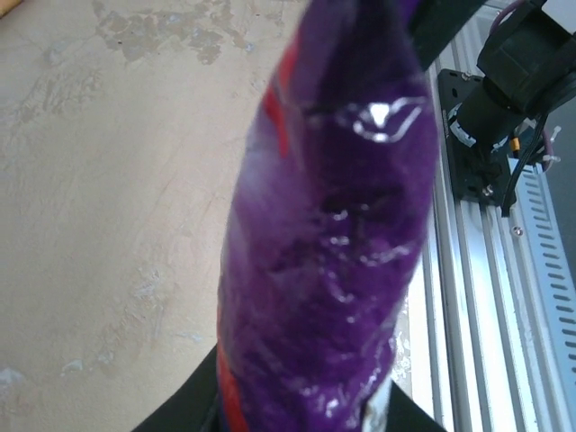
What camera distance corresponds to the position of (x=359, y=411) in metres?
0.056

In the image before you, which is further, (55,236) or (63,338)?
(55,236)

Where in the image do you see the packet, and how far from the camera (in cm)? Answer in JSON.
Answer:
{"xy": [328, 244], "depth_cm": 5.3}

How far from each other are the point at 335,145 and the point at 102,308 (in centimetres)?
28.0

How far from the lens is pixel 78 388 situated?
9.68 inches

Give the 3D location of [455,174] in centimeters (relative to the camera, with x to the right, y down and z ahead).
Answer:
(19.0, -4.4, 38.6)

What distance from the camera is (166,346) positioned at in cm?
26.7

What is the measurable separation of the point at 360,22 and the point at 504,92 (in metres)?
0.356

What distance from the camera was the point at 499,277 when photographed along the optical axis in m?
0.341

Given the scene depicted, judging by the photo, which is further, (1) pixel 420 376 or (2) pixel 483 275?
(2) pixel 483 275

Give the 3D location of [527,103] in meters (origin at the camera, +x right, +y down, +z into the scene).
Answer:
(0.221, -0.100, 0.315)

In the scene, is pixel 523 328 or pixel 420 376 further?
pixel 523 328

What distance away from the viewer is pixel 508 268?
34.7 cm

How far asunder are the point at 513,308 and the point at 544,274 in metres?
0.058

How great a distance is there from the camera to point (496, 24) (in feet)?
1.116

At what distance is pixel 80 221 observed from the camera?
0.989 feet

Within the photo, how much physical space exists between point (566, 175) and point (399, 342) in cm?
31.3

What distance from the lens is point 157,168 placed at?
13.26 inches
